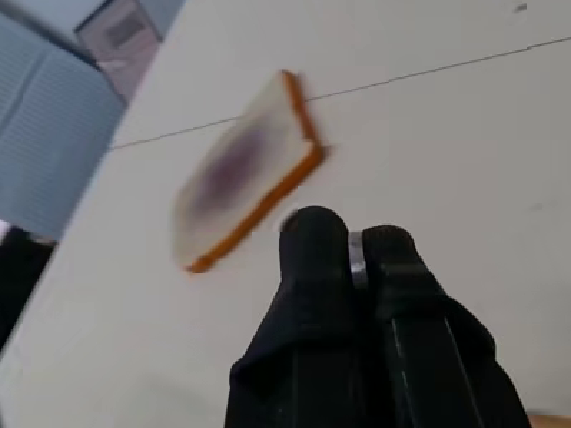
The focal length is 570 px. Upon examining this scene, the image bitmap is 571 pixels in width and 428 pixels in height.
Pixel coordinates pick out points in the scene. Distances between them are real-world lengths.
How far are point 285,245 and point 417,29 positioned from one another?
252 millimetres

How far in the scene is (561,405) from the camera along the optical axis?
16.0 centimetres

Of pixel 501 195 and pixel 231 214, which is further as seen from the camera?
pixel 231 214

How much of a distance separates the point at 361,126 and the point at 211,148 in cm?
15.2

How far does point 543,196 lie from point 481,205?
25 mm

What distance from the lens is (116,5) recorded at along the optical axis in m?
1.023

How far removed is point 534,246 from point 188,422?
20.4cm

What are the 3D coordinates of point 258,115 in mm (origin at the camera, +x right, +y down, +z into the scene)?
(-19, -67, 386)

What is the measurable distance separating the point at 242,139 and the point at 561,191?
23.5 centimetres

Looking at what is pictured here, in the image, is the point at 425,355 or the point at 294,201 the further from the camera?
the point at 294,201

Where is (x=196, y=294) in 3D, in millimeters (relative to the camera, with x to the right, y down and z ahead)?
(-57, 52, 363)

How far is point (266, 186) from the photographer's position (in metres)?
0.332

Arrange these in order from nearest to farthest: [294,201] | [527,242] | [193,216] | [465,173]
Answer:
[527,242] < [465,173] < [294,201] < [193,216]

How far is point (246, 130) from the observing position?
390 mm

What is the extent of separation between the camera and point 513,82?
0.235 m

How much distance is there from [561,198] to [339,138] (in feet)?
0.476

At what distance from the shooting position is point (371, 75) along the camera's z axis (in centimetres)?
32.3

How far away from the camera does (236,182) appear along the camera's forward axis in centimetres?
36.5

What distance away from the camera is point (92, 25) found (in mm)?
1144

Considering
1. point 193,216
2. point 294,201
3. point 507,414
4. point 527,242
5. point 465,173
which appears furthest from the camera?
point 193,216

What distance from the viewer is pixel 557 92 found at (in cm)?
21.5

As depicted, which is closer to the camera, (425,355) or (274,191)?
(425,355)

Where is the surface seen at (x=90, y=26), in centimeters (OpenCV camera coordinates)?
(-39.8, -38.4, 114.9)
